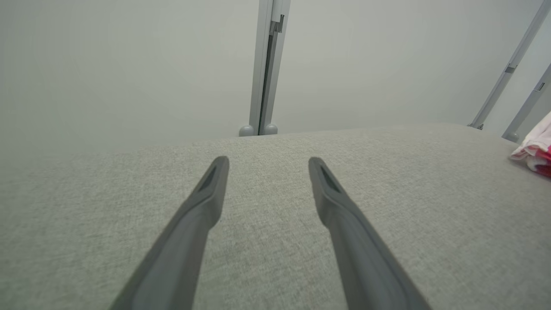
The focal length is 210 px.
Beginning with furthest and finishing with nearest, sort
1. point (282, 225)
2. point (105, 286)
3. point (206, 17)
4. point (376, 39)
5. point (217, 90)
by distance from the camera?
1. point (376, 39)
2. point (217, 90)
3. point (206, 17)
4. point (282, 225)
5. point (105, 286)

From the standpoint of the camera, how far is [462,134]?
1.267ft

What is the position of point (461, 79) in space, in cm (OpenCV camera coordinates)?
(71.5, -27.4, 77.9)

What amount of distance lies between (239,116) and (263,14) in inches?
9.09

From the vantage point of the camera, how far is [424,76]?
70.1 cm

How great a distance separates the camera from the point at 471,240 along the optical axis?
0.153m

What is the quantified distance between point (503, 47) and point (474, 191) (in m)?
0.994

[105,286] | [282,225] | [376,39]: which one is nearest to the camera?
[105,286]

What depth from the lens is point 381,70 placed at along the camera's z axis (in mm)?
626

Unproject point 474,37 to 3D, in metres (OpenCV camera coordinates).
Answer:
(0.686, -0.391, 0.685)

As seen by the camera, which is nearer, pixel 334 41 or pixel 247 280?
pixel 247 280

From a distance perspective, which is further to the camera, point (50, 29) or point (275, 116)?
point (275, 116)

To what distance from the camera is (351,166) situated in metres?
0.229

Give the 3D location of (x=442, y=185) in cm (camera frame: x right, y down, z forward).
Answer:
(17.2, 3.5, 21.3)

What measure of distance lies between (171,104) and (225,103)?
4.63 inches

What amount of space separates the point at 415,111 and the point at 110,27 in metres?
0.924

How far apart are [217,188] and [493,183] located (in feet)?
1.012

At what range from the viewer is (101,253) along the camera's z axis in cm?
11.8

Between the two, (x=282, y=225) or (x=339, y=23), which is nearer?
(x=282, y=225)

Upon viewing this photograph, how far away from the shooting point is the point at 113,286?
0.104 metres

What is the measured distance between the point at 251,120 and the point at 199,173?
371 mm

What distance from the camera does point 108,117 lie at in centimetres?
42.3

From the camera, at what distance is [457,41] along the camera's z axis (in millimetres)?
671
